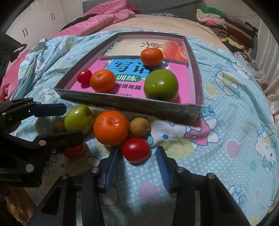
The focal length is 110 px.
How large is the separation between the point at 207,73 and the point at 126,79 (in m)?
0.162

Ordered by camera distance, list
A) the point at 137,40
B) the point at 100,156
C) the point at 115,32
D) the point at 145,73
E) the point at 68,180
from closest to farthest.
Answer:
1. the point at 68,180
2. the point at 100,156
3. the point at 145,73
4. the point at 137,40
5. the point at 115,32

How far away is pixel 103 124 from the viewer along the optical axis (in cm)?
10.6

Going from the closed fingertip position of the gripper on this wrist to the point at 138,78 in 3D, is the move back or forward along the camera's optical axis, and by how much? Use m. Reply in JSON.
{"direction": "forward", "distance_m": 0.038}

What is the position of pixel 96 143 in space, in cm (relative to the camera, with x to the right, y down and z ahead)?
(-5.3, 2.8, 12.7)

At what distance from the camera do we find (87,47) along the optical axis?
275 millimetres

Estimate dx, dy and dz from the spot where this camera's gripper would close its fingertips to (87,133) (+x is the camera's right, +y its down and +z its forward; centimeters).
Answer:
(-6.9, -2.0, 0.2)

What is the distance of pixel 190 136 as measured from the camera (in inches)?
4.45

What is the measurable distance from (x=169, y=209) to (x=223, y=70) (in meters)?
0.285

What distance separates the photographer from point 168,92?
10.7 cm

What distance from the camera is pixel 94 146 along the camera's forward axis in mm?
126

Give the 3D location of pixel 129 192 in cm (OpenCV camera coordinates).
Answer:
(-1.0, 7.7, 9.8)

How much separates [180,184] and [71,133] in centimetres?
10.5

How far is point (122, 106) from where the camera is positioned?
128mm

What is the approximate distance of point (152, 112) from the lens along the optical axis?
0.122 metres

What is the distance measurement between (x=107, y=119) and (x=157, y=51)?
0.484 feet

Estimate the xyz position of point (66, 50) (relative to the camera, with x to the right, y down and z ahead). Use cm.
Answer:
(-31.3, -31.1, 30.7)

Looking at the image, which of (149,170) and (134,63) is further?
(134,63)

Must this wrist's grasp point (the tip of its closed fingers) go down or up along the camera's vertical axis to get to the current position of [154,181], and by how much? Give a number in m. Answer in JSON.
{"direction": "down", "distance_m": 0.026}

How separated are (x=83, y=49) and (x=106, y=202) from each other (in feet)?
1.377

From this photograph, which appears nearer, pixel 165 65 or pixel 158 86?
pixel 158 86

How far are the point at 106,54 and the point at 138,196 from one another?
0.926 feet

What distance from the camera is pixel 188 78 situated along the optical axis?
162 millimetres

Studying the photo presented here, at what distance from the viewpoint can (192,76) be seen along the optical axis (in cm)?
14.8

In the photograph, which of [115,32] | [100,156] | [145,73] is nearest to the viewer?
[100,156]

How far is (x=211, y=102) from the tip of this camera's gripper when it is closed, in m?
0.130

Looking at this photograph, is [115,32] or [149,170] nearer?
[149,170]
